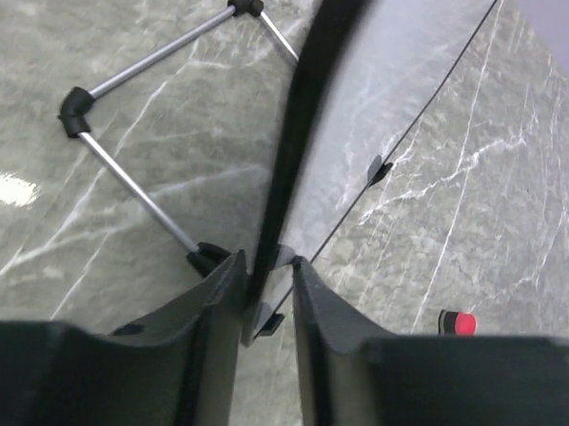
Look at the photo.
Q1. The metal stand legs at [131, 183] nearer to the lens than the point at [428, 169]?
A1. yep

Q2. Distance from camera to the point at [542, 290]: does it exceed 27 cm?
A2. yep

